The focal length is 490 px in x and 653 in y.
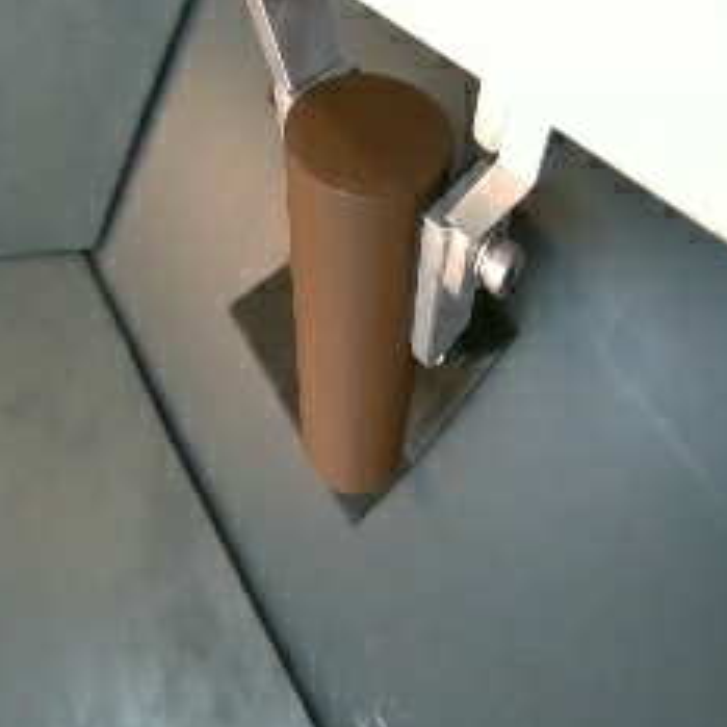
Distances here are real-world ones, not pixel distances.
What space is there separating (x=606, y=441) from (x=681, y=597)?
0.190ft

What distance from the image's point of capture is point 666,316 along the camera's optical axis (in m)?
0.205

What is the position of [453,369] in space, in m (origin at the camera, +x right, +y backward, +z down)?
(0.046, -0.248, 0.002)

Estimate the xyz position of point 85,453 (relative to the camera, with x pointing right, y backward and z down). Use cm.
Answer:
(-20.7, -35.7, 5.1)

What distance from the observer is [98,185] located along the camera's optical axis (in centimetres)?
37.7

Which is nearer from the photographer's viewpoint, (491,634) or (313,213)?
(313,213)

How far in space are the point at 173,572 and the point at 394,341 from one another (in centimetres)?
26.7

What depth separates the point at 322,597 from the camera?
314 millimetres

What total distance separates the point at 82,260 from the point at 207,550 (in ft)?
0.719

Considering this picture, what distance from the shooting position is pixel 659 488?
8.33 inches

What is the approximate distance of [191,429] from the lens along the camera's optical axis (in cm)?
36.6

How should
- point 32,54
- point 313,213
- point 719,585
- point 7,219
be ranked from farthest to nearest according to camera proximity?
point 7,219 > point 32,54 > point 719,585 > point 313,213

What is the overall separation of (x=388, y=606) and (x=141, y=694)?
17.0 cm

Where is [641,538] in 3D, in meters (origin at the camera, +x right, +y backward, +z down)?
(0.124, -0.217, 0.059)

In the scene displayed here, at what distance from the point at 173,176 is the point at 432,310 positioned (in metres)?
0.292

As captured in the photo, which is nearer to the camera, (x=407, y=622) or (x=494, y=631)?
(x=494, y=631)

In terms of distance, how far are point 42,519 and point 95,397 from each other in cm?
7.4

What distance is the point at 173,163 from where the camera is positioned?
35.2 centimetres

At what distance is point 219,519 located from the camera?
35.8 cm

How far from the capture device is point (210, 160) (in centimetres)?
33.2

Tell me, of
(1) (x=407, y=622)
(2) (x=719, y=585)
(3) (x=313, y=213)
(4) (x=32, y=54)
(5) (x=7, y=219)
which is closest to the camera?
(3) (x=313, y=213)

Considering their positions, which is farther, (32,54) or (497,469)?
(32,54)

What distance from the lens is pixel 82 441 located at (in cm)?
36.0
